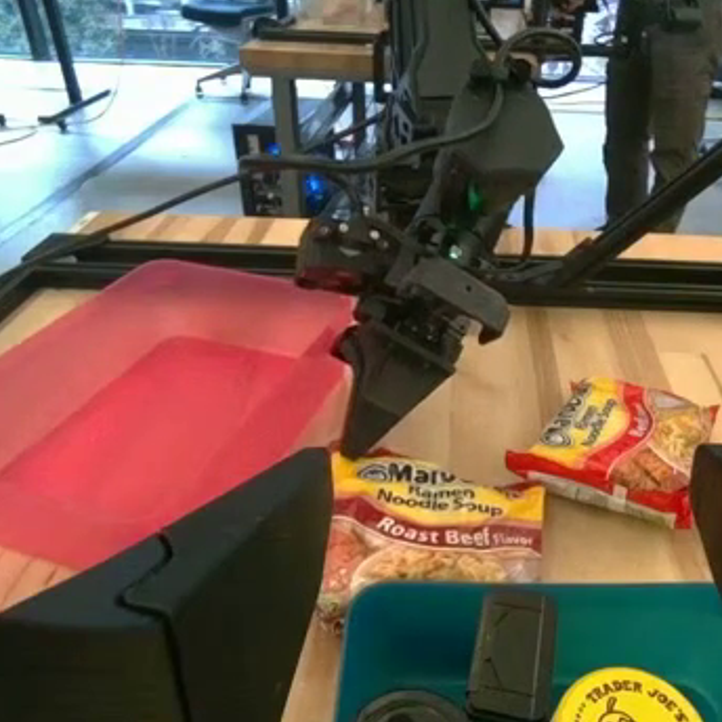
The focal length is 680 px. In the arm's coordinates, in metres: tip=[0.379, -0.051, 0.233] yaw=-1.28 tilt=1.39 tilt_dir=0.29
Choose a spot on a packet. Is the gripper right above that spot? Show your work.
Packet: pixel (609, 458)
Spot straight below the gripper: below the image
Error right in the image ≈ 0.085 m
Error up in the image ≈ 0.248 m
Image right, in the arm's axes = (cos(yaw), sin(yaw)) = (cos(-1.28), sin(-1.28)) = (0.287, -0.958)
Image up, in the arm's axes = (-sin(yaw), cos(yaw)) = (0.958, 0.287)
Move = error right × image right + error up × image up = 0.085 × (0.287, -0.958) + 0.248 × (0.958, 0.287) = (0.262, -0.010) m
Goal = tip + move = (0.379, -0.051) + (0.262, -0.010) = (0.641, -0.061) m
Distance to move = √(0.262² + (-0.010)²) = 0.262 m
Lined up (within 0.02 m)? 0.262 ≥ 0.02, so no
